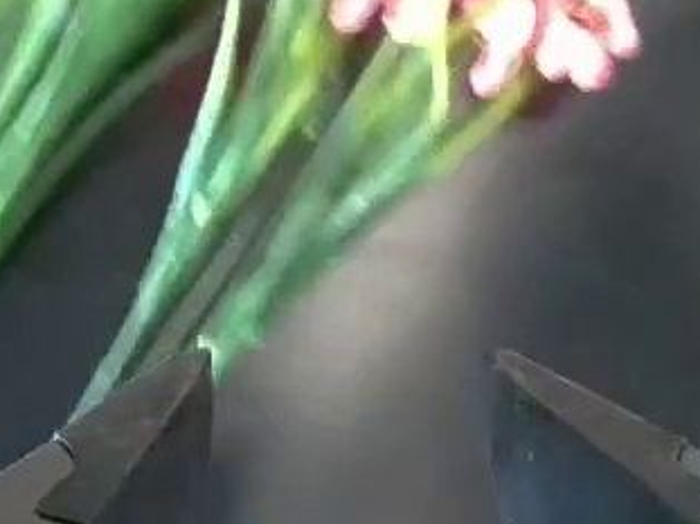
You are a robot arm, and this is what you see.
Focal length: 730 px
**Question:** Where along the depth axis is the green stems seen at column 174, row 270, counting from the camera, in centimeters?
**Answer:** The green stems seen at column 174, row 270 sits about 18.2 centimeters away.

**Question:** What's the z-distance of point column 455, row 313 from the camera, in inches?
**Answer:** The depth is 8.3 inches.

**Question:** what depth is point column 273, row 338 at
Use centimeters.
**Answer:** Approximately 19.7 centimeters.

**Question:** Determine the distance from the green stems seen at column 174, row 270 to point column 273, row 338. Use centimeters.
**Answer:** It comes to 3.3 centimeters.

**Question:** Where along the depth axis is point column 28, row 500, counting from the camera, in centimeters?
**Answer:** It's 5.9 centimeters away.

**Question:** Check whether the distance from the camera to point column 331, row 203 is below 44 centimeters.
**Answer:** Yes

